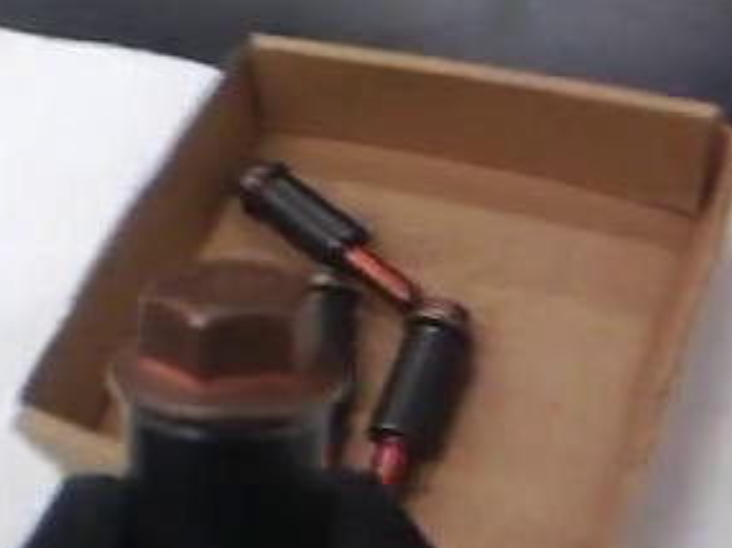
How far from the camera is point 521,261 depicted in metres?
0.393

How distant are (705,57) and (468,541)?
0.196m

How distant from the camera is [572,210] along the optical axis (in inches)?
15.80

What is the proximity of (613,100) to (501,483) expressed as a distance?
116 mm

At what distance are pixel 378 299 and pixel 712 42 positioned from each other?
0.155m

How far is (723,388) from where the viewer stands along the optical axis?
0.363 metres

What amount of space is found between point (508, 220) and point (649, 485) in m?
0.096

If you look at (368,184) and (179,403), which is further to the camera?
(368,184)

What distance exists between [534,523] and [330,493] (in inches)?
9.44

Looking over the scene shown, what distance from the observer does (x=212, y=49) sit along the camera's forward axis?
478 millimetres

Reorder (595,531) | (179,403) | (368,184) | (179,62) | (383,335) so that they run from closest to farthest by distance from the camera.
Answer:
(179,403)
(595,531)
(383,335)
(368,184)
(179,62)

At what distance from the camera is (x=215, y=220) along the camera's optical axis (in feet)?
1.333

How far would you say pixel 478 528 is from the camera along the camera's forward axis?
34.4cm

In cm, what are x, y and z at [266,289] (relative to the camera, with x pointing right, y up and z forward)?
(-0.9, -0.1, 10.8)

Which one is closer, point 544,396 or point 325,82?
point 544,396

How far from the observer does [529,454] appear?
0.355 m

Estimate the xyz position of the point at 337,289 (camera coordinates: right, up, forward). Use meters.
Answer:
(-0.009, -0.005, 0.381)

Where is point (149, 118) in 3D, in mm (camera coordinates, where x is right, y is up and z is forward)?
(-80, 58, 458)

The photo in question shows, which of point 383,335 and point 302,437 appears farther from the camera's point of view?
point 383,335

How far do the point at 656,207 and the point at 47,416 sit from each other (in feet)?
0.639

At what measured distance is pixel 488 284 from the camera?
39.0 cm

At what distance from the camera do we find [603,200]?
0.402 meters

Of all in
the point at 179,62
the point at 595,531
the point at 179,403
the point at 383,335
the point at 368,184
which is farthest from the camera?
the point at 179,62
